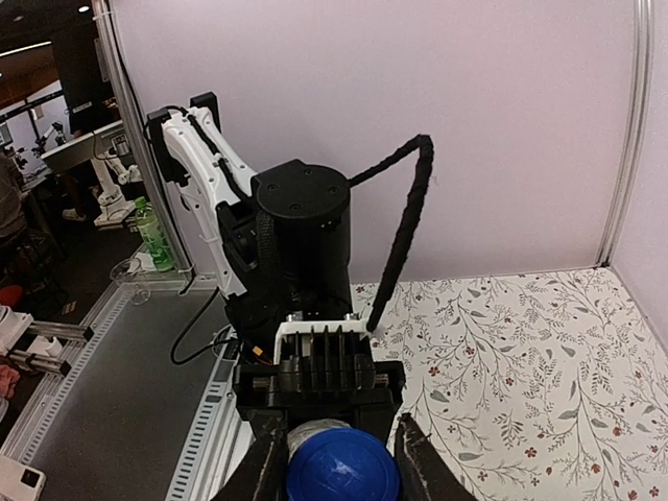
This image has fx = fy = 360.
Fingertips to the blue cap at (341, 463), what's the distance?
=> about 1.5 cm
